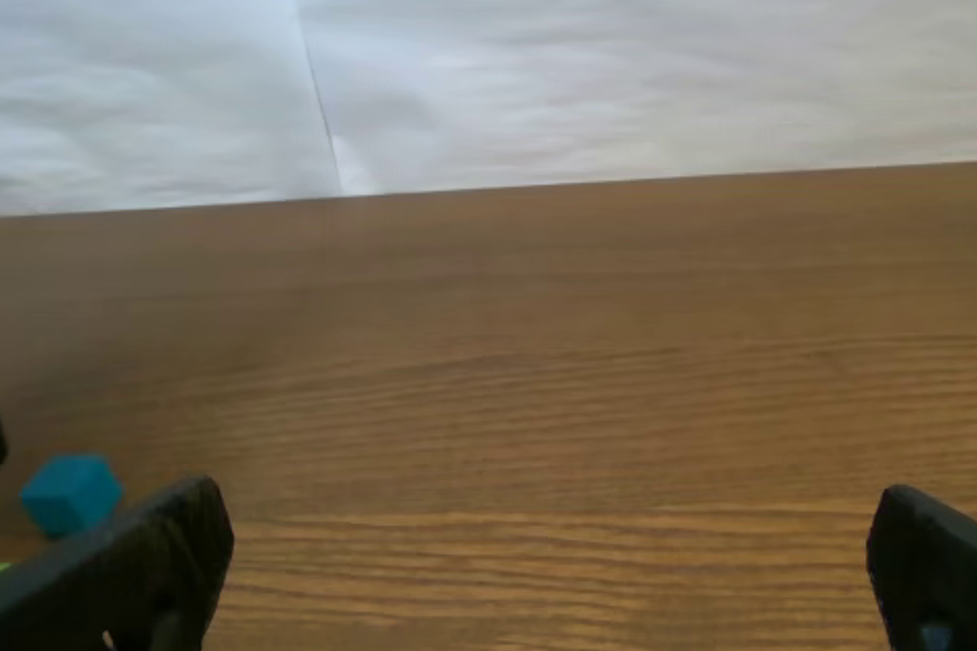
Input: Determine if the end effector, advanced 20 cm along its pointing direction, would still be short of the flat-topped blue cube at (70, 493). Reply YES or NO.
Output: NO
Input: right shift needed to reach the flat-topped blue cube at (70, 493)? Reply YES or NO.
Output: NO
